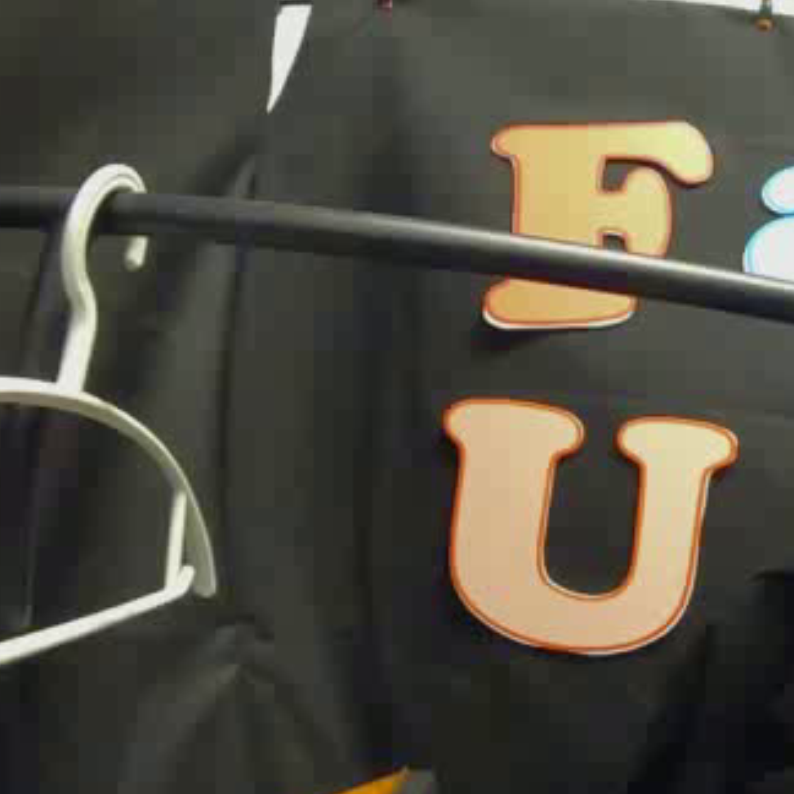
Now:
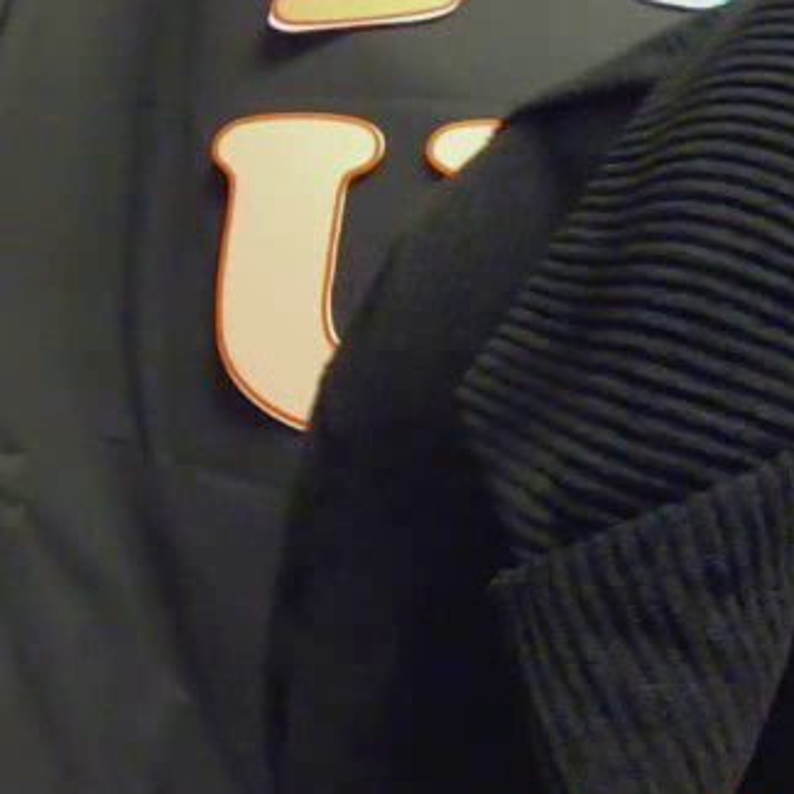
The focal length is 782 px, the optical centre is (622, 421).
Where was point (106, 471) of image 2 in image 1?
[344, 658]
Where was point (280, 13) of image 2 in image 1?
[493, 310]
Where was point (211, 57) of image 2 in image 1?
[429, 326]
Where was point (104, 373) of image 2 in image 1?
[345, 583]
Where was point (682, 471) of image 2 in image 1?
out of view
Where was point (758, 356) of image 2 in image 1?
out of view
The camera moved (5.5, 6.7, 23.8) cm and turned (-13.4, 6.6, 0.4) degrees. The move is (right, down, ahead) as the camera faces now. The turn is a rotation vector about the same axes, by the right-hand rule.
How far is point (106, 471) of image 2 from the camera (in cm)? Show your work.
Same point in image 1: (344, 658)
Lens distortion: too large to triangulate
Estimated depth ≈ 61.5 cm
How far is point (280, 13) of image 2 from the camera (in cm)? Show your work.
Same point in image 1: (493, 310)
Lens distortion: too large to triangulate
Estimated depth ≈ 57.7 cm
